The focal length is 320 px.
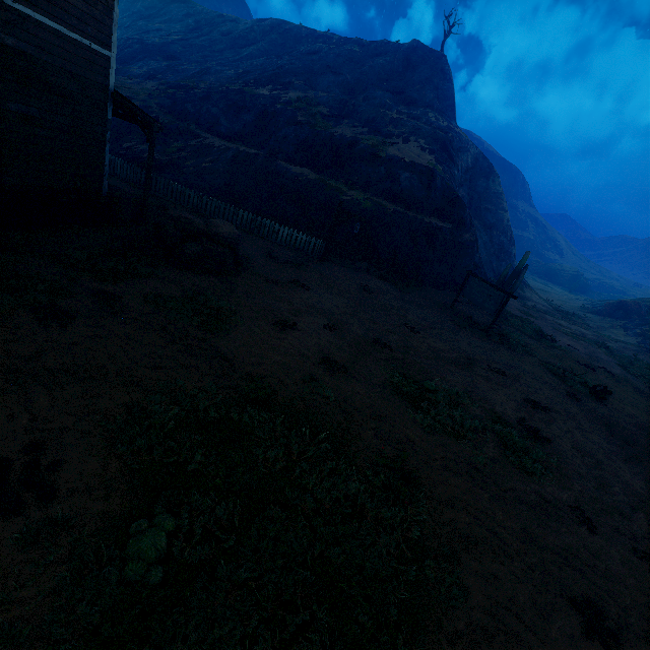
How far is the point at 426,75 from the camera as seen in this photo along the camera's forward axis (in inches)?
1443

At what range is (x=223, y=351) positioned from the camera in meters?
7.03

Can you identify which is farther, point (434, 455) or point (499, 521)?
point (434, 455)

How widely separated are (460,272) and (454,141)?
17852mm

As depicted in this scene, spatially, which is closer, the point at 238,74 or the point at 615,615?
the point at 615,615

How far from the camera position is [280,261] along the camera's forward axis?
47.3ft

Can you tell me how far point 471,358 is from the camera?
12.0m

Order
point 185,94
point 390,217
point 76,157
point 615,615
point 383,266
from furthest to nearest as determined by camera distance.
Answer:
point 185,94
point 390,217
point 383,266
point 76,157
point 615,615

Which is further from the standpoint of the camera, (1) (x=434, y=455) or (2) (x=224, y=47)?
(2) (x=224, y=47)

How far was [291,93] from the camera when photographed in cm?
2992

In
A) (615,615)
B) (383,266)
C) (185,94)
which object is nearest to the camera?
(615,615)

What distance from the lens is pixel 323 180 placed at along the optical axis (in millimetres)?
19969

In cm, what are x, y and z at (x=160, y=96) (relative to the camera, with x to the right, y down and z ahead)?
(-1364, -1896, 2703)

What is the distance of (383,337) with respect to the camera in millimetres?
10727

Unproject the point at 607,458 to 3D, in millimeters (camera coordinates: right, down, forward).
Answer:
(7493, 3538, 8609)

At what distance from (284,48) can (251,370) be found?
52.2 meters

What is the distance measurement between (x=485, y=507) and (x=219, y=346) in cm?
593

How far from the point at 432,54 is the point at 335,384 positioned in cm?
4657

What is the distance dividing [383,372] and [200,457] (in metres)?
5.29

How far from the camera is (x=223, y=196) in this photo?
63.5 ft

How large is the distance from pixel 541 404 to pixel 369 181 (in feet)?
56.3

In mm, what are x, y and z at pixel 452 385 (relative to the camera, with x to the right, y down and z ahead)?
(3689, 1749, 9406)

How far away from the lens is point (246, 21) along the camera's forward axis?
158 ft
